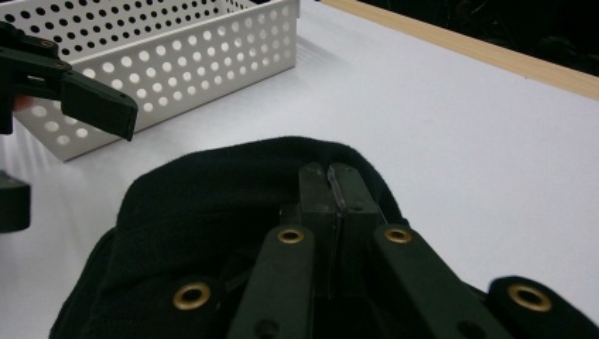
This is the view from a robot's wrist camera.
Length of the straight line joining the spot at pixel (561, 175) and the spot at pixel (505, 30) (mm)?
1738 mm

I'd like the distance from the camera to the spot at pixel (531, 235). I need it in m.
0.202 m

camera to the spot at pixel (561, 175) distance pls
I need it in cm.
23.5 cm

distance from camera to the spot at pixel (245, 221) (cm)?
11.4 cm

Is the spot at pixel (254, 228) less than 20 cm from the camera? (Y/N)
Y

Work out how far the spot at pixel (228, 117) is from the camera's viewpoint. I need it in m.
0.310 m

